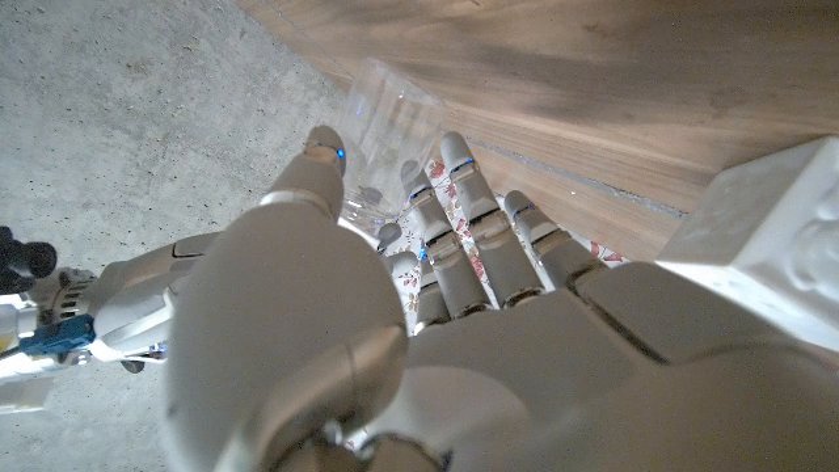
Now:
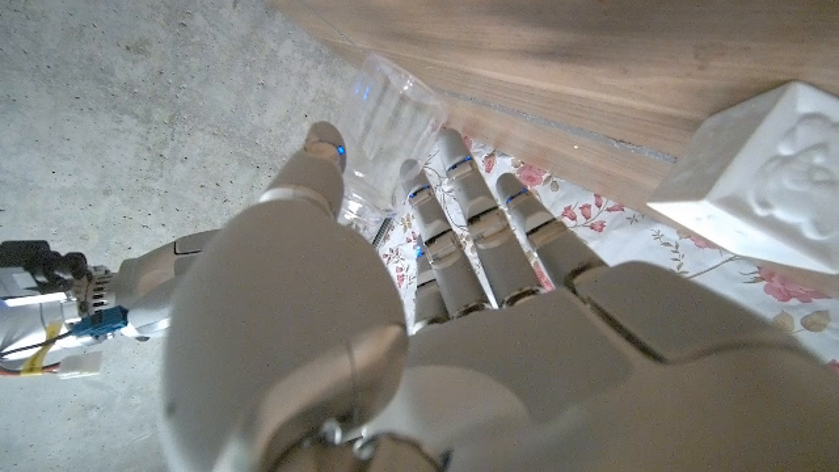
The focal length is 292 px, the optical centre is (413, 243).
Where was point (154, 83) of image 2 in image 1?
[151, 101]
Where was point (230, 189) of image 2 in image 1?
[218, 211]
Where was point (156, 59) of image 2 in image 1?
[156, 79]
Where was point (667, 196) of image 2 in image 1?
[681, 255]
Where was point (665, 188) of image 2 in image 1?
[676, 246]
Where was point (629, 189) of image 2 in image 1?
[629, 240]
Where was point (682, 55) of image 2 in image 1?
[695, 101]
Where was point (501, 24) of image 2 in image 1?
[497, 61]
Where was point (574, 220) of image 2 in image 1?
hidden
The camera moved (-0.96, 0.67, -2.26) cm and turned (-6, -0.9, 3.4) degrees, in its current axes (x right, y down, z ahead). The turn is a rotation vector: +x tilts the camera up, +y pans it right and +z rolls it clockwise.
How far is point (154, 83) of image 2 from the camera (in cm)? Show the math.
Same point in image 1: (151, 101)
Lens distortion: small, but non-square pixels can throw off triangulation
Depth ~ 54.4 cm
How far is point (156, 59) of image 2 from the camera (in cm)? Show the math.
Same point in image 1: (156, 79)
Lens distortion: small, but non-square pixels can throw off triangulation
Depth ~ 53.1 cm
